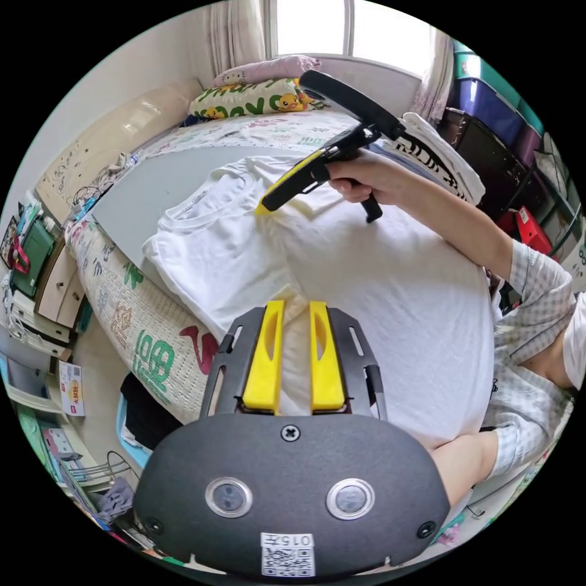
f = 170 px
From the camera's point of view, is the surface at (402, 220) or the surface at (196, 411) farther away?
the surface at (402, 220)
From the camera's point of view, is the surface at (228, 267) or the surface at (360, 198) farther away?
the surface at (228, 267)
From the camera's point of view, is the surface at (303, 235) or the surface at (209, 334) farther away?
the surface at (303, 235)
